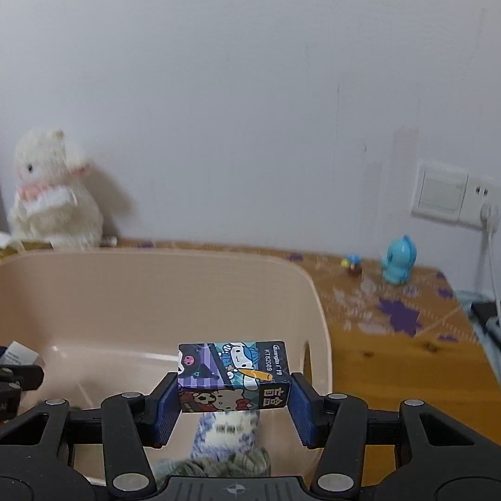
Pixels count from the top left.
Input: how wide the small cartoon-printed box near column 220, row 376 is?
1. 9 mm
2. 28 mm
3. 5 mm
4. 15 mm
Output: 2
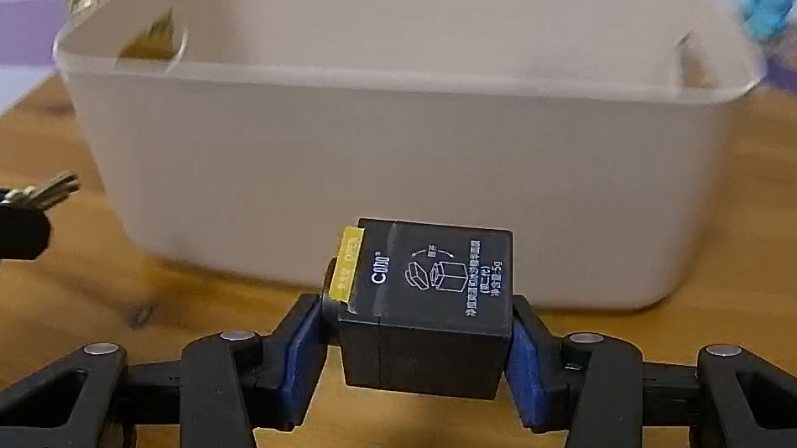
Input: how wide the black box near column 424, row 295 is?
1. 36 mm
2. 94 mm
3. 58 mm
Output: 1
